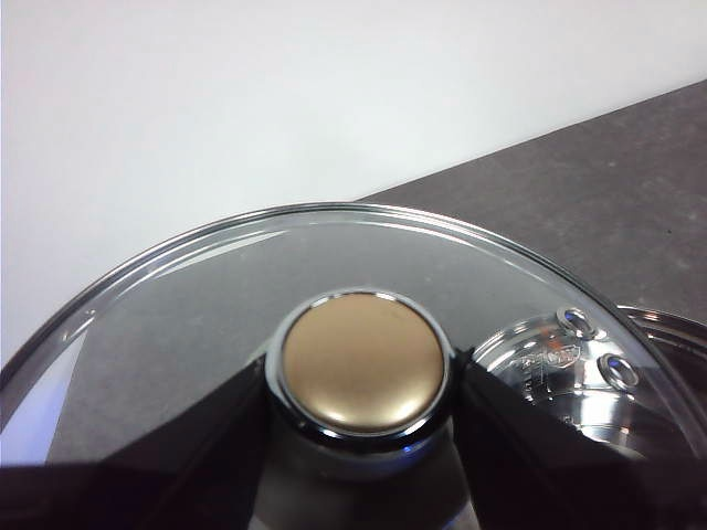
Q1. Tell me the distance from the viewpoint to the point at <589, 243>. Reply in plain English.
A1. The range from the camera to the point at <589, 243> is 63.3cm.

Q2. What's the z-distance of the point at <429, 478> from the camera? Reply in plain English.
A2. In this image, the depth of the point at <429, 478> is roughly 12.3cm.

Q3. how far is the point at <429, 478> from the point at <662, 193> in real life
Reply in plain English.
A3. The actual distance between the point at <662, 193> and the point at <429, 478> is close to 67.2cm.

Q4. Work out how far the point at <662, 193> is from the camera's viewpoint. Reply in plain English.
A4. The distance from the camera to the point at <662, 193> is 66.0cm.

